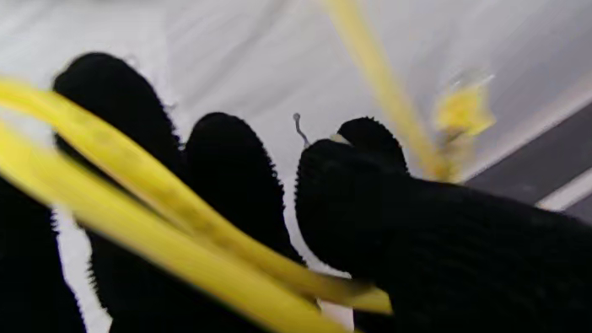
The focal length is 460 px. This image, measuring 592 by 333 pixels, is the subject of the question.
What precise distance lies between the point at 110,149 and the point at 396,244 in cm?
4.8

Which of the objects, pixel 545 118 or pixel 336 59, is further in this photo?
pixel 545 118

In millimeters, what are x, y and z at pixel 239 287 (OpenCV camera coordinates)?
(-9, 20, 78)

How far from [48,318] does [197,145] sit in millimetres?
42

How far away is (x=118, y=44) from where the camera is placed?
4.52 inches

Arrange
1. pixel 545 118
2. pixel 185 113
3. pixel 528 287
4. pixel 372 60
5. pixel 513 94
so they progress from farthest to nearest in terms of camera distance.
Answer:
pixel 545 118 > pixel 513 94 > pixel 372 60 > pixel 185 113 > pixel 528 287

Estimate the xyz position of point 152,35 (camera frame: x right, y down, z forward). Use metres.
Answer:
(-0.036, -0.033, 0.118)

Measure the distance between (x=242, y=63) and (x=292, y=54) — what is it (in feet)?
0.061

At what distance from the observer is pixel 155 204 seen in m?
0.079

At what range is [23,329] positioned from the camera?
0.087m

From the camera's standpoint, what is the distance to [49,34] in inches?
4.07

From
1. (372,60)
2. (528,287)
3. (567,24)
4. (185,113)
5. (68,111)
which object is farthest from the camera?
(567,24)

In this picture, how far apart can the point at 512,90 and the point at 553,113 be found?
113 millimetres

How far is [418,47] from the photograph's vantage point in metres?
0.188

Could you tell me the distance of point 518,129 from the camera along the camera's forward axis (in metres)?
0.365

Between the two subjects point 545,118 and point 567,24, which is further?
point 545,118

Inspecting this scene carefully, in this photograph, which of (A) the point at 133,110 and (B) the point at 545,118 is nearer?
(A) the point at 133,110

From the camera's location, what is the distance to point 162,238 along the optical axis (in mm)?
77

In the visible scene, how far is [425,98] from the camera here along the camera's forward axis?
0.753 feet

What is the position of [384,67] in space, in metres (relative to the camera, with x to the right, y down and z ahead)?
(0.036, -0.041, 0.187)

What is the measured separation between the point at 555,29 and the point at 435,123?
83 mm

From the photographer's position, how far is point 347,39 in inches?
6.34

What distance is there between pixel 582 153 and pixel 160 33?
0.367 meters
